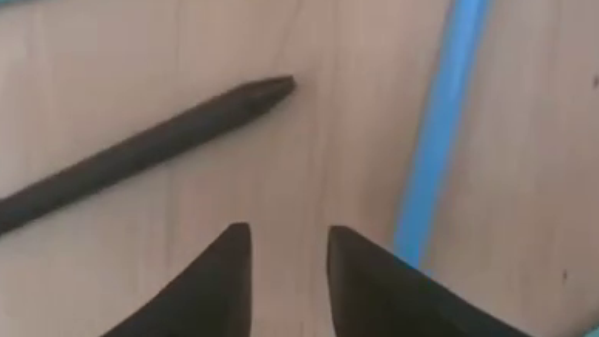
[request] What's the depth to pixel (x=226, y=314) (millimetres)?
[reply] Roughly 65 mm.
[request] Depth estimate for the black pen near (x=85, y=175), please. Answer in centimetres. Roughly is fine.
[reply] It's about 13 cm away.
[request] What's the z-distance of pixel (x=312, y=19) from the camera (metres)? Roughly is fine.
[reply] It's roughly 0.13 m from the lens.
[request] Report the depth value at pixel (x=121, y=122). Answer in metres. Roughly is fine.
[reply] Depth: 0.14 m.
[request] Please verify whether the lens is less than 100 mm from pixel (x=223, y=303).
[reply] yes
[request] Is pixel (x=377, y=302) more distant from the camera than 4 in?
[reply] no
